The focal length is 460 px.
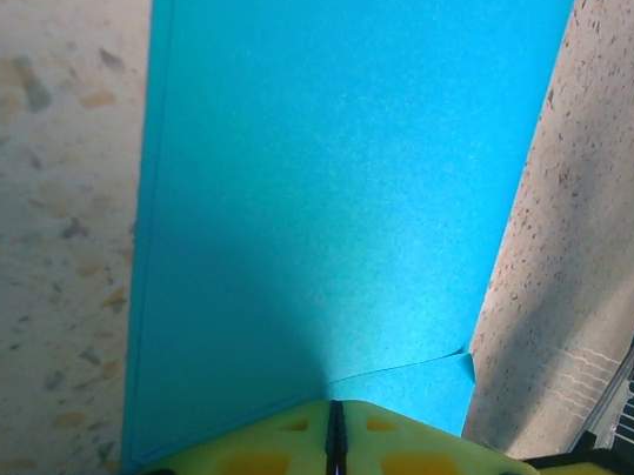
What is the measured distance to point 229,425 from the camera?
75 mm

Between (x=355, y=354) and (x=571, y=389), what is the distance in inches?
10.64

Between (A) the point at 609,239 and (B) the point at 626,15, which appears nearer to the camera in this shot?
(B) the point at 626,15

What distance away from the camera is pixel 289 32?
0.205ft

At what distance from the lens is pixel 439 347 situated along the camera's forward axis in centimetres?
12.2

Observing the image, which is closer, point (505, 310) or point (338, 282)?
point (338, 282)

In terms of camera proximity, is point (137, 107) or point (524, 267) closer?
point (137, 107)

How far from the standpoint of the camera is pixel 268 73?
0.062 meters

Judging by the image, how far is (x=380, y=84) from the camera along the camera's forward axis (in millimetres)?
78

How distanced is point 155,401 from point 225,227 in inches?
1.03

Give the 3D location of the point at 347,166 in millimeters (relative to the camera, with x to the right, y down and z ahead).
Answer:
(5, -12, 78)

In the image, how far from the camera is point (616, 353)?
0.416 m

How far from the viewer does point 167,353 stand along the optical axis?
0.062 meters

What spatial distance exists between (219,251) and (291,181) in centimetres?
1.5

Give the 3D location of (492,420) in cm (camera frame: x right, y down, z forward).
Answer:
(7.2, 7.5, 18.3)

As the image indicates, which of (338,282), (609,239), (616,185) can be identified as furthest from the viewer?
(609,239)

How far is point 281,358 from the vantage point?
0.260 ft

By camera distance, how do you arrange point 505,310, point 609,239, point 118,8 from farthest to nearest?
1. point 609,239
2. point 505,310
3. point 118,8

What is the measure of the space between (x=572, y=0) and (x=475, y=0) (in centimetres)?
5.1

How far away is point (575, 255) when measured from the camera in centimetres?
20.4

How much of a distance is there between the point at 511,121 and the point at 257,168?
79mm

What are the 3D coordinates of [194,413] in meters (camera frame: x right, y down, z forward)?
(-0.019, 0.027, 0.069)

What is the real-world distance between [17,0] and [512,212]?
0.419 feet
